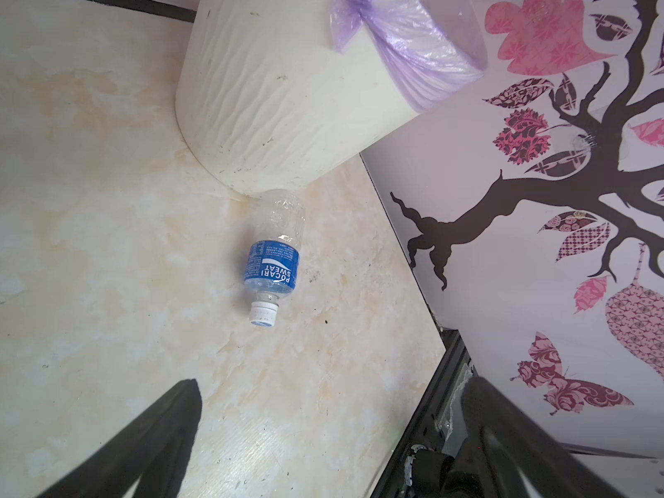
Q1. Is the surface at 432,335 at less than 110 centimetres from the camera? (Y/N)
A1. Y

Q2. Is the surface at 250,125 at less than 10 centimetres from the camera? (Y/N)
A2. N

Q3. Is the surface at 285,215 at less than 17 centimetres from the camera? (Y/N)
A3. N

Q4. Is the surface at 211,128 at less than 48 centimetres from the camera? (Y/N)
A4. Y

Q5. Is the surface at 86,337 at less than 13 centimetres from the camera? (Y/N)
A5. N

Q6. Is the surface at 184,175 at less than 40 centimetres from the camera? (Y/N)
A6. Y

